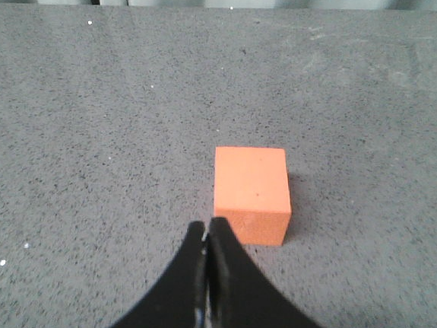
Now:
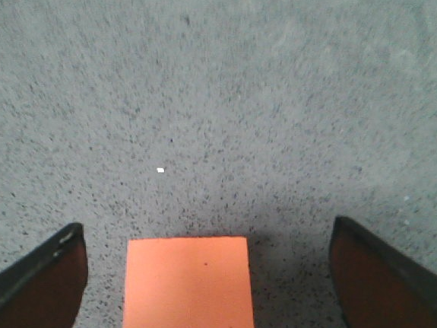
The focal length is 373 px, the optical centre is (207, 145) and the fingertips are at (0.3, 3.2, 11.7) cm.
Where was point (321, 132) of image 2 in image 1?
[337, 119]
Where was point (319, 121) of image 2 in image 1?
[336, 112]
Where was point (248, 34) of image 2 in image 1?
[286, 60]
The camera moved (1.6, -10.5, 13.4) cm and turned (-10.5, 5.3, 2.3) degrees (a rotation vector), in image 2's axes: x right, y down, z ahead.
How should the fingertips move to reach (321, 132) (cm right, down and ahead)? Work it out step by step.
Same point in image 1: (337, 119)
Lens distortion: small
With the camera's turn undone = (337, 119) rotated by (10.5, -5.3, -2.3) degrees = (300, 46)
Parallax in y = 46 - 132 = -86 px
Pixels from centre = 46 - 145 = -99 px
Depth = (focal length · move down - pixels from centre · move ahead) / parallax = (373 · (-10.5) - (-99) · 13.4) / (-86) = (-3916.5 - (-1326.6)) / (-86) = -2589.9 / (-86) = 30.1 cm
Right of the camera = (x - centre x) · depth / focal length = (321 - 207) · 30.1 / 373 = 9.2 cm
Down from the camera = (y - centre y) · depth / focal length = (132 - 145) · 30.1 / 373 = -1.0 cm
From the fingertips = (right, down, depth) - fingertips = (9.2, -1.0, 30.1) - (0.3, 3.2, 11.7) = (8.9, -4.2, 18.4) cm
Between the fingers? no
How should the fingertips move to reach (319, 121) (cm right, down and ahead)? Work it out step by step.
Same point in image 1: (336, 112)
Lens distortion: small
With the camera's turn undone = (336, 112) rotated by (10.5, -5.3, -2.3) degrees = (299, 38)
Parallax in y = 38 - 121 = -83 px
Pixels from centre = 38 - 145 = -107 px
Depth = (focal length · move down - pixels from centre · move ahead) / parallax = (373 · (-10.5) - (-107) · 13.4) / (-83) = (-3916.5 - (-1433.8)) / (-83) = -2482.7 / (-83) = 29.9 cm
Right of the camera = (x - centre x) · depth / focal length = (319 - 207) · 29.9 / 373 = 9.0 cm
Down from the camera = (y - centre y) · depth / focal length = (121 - 145) · 29.9 / 373 = -1.9 cm
From the fingertips = (right, down, depth) - fingertips = (9.0, -1.9, 29.9) - (0.3, 3.2, 11.7) = (8.7, -5.1, 18.2) cm
Between the fingers? no
